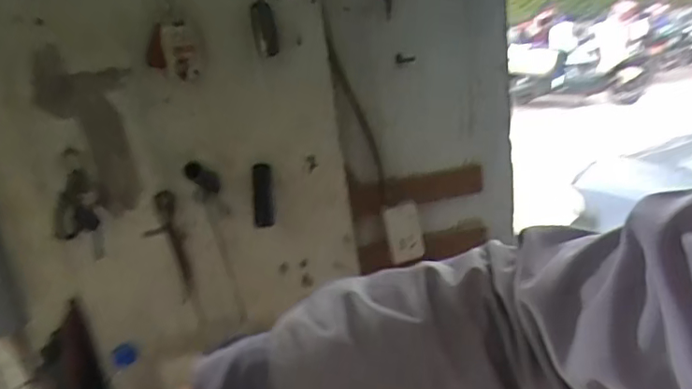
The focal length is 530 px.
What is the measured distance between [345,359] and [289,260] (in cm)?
43.0

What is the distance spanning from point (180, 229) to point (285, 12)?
31.4cm

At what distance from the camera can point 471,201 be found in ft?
2.932

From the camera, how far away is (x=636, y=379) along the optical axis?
272 mm

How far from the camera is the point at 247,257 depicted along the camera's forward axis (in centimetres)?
73.8

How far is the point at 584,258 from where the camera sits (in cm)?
31.4

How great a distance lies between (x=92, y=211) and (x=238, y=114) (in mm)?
219

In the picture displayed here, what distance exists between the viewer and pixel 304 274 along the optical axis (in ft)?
2.525

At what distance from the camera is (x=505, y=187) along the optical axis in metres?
0.892

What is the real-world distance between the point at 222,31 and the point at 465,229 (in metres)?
0.503

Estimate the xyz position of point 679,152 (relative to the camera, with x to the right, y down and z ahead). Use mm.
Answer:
(1335, -167, 2139)

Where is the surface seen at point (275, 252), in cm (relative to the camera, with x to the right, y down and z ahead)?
(-9.9, 8.2, 74.6)

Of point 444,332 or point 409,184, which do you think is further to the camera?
point 409,184

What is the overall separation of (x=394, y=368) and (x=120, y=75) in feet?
1.615

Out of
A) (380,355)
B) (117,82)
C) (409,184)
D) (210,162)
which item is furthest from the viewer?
(409,184)

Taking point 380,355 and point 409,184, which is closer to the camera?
point 380,355

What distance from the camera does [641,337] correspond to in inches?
10.74

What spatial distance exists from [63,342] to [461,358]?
0.622 m

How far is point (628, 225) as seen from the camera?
291 mm

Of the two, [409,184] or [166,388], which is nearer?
[166,388]

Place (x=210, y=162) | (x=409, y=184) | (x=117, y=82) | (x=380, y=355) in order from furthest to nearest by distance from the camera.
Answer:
(x=409, y=184), (x=210, y=162), (x=117, y=82), (x=380, y=355)

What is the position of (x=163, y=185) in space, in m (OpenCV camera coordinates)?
(-0.237, -0.012, 0.693)

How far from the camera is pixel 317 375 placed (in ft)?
1.067
